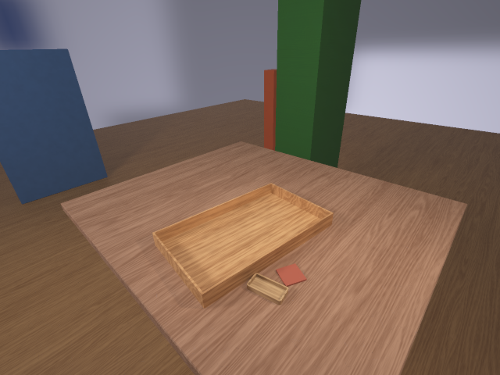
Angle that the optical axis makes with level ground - 28 degrees
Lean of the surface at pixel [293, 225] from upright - 90 degrees
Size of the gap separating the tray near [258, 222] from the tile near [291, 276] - 0.02m
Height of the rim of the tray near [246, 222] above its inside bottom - 0.03m
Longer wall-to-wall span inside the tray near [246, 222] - 0.39m
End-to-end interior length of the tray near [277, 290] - 0.07m
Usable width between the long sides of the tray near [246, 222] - 0.23m
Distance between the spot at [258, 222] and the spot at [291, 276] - 0.21m
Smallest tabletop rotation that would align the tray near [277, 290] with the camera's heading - 56 degrees
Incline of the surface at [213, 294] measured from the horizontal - 90 degrees
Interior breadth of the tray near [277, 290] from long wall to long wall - 0.03m
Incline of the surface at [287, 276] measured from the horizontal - 0 degrees
